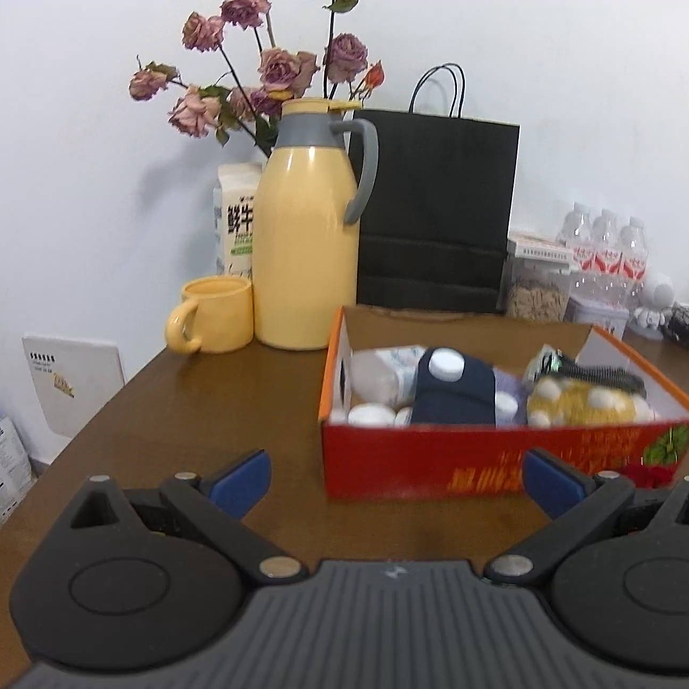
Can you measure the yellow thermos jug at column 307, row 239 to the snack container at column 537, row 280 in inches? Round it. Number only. 14
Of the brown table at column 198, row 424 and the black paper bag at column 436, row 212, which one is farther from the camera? black paper bag
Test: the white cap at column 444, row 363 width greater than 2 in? no
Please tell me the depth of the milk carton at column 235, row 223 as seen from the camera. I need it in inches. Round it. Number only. 20
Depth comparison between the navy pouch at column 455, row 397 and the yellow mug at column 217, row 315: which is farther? yellow mug
